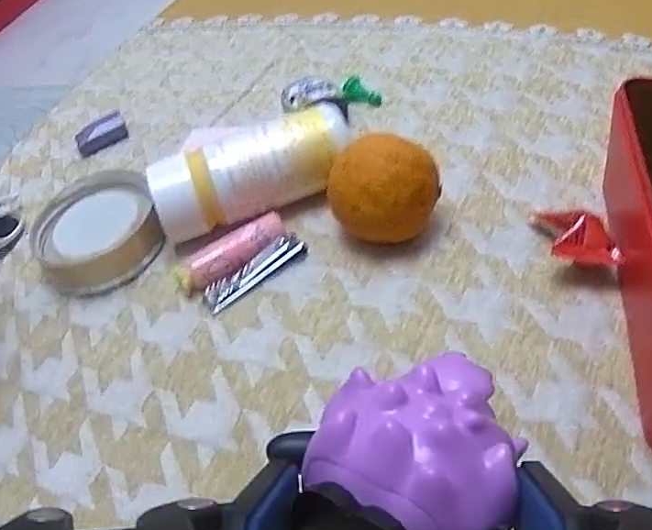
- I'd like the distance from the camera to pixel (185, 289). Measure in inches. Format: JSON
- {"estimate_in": 13.1}
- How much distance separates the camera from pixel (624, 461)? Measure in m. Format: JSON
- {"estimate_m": 0.236}
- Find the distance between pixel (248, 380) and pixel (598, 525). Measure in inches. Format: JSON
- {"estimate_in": 8.5}
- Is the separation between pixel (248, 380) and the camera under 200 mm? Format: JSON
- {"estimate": false}
